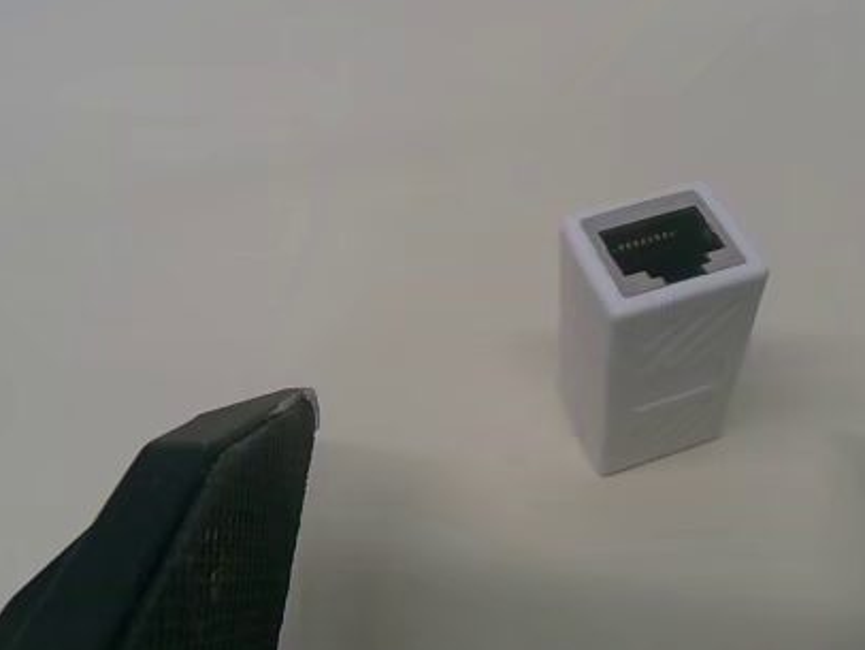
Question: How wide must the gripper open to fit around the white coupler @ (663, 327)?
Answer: approximately 2.7 centimetres

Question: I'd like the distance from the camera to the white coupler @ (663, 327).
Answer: approximately 9.7 centimetres

